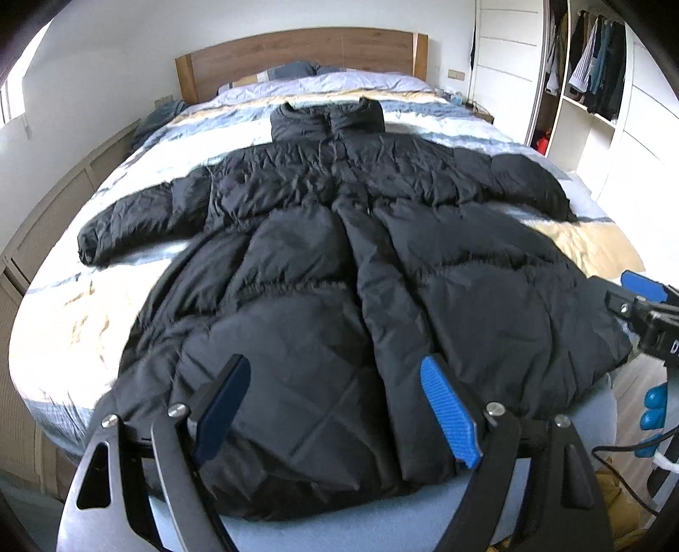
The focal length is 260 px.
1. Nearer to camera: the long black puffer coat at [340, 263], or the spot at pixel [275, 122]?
The long black puffer coat at [340, 263], it seems.
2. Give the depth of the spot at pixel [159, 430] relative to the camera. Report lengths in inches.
It's roughly 2.2 inches from the lens.
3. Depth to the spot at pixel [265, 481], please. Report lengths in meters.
I'd say 0.113 meters.
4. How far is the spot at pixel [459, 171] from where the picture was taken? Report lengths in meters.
Roughly 0.377 meters from the viewpoint.
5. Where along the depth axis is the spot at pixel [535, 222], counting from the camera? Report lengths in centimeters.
I'd estimate 39.0 centimeters.
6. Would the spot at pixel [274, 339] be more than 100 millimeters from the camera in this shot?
Yep
